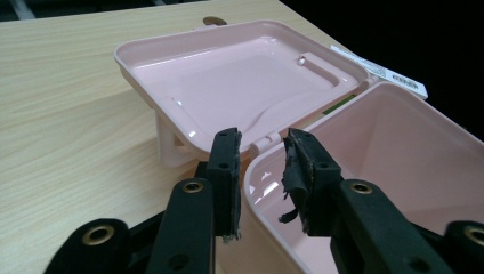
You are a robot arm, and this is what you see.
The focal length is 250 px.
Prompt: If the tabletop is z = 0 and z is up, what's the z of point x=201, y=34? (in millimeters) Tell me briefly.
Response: Its height is 101 mm.

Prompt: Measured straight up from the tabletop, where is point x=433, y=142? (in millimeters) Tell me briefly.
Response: It's 101 mm up.

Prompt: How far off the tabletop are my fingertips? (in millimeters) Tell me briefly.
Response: I'd estimate 153 mm.

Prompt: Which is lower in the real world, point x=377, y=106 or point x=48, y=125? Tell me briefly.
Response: It's point x=48, y=125.

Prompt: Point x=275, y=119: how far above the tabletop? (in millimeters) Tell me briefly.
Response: It's 105 mm up.

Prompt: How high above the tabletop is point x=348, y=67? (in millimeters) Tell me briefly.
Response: It's 112 mm up.

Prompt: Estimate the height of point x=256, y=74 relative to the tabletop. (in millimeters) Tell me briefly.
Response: It's 87 mm up.

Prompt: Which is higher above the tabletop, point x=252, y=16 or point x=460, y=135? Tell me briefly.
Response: It's point x=460, y=135.

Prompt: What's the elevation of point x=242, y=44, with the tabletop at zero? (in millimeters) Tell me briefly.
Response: It's 83 mm up.

